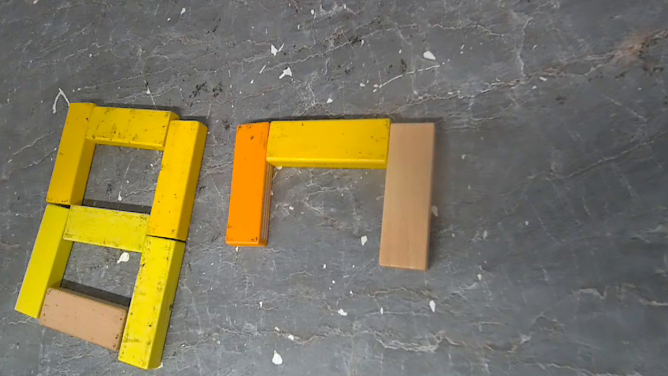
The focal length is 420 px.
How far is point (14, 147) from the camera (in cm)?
43.7
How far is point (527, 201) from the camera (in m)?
0.26
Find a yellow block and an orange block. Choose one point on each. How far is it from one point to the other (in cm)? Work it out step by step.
Yellow block: pixel (326, 143), depth ≈ 30.1 cm
Orange block: pixel (250, 170), depth ≈ 31.8 cm
Difference in the image plane ≈ 5.9 cm
Depth difference = 31.8 - 30.1 = 1.7 cm
Distance = √(difference in the image plane² + depth difference²) = √(5.9² + 1.7²) = 6.1 cm
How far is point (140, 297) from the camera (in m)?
0.33
